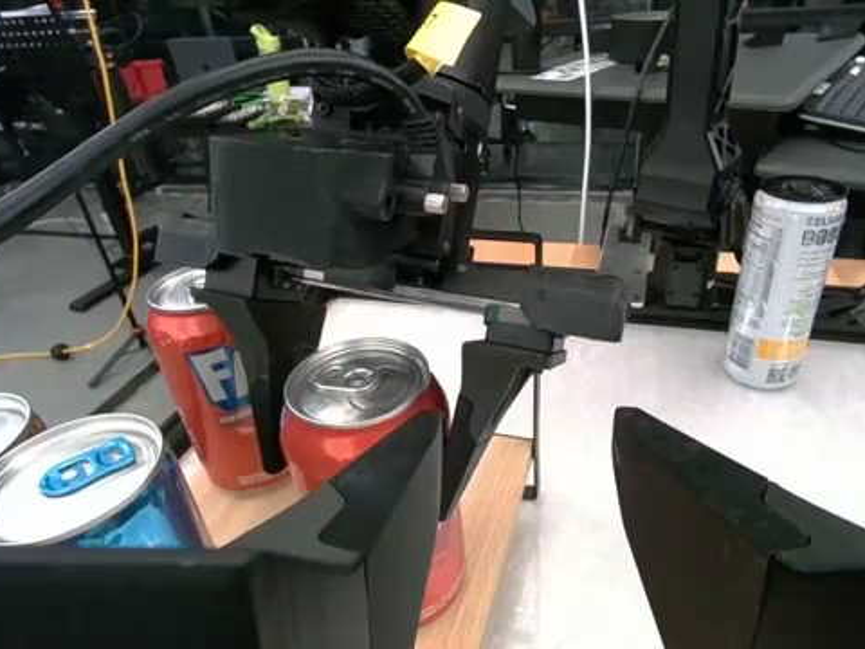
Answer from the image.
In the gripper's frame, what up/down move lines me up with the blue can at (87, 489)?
down: 40 mm
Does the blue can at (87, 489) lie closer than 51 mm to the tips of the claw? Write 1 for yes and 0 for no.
0
